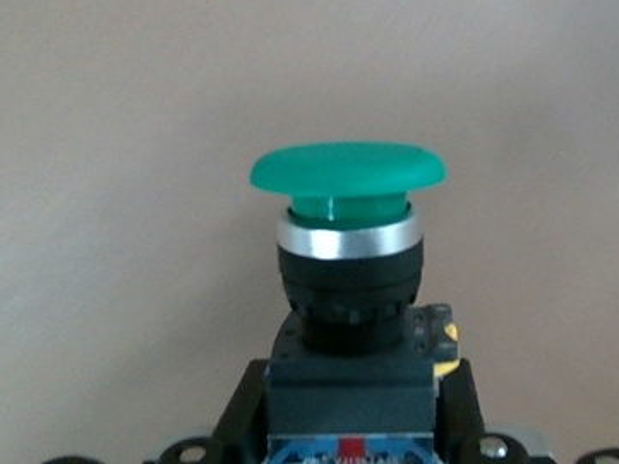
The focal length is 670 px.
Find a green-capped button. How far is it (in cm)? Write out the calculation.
Location: (350, 184)
Edge pixels: (252, 184), (434, 184)
Apparent size = 434 - 252 = 182 px
Real size: about 3.6 cm
Depth = focal length * real size / apparent size = 670 * 3.6 / 182 = 13.3 cm
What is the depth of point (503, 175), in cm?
27.3
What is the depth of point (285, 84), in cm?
26.8
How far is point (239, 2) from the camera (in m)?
0.262
